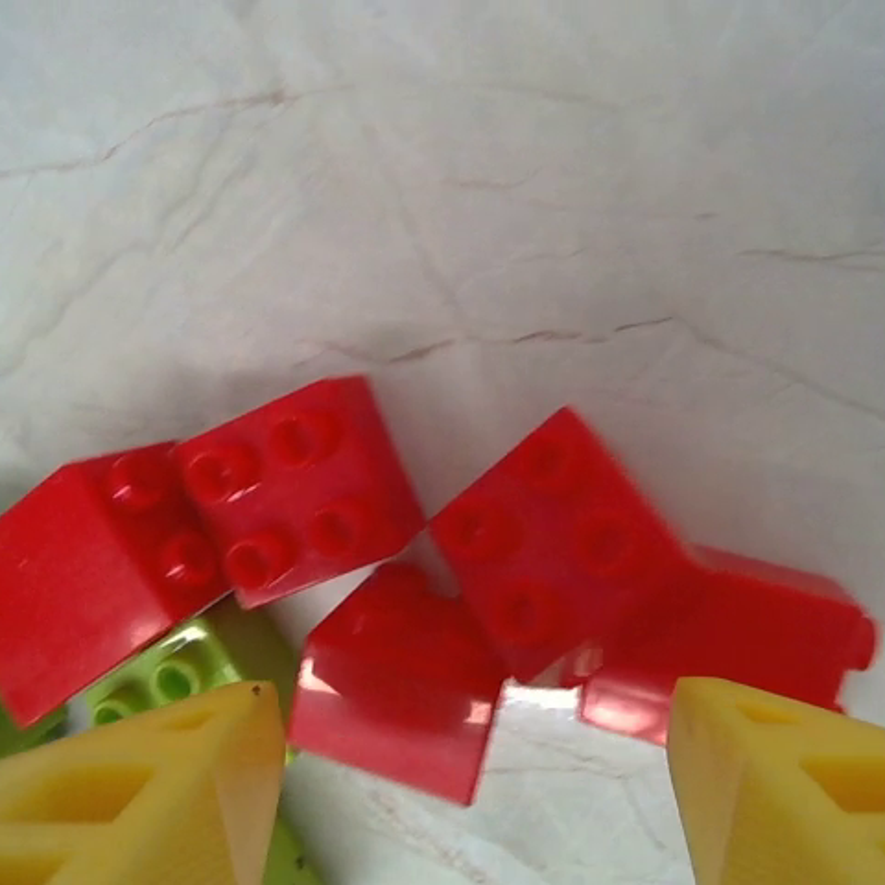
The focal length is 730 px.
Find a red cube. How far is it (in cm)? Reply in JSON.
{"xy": [402, 677], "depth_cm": 11.0}
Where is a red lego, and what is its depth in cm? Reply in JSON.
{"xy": [299, 489], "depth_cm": 12.1}
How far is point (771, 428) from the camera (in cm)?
12.4
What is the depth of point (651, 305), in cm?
12.5
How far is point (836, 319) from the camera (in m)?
0.120
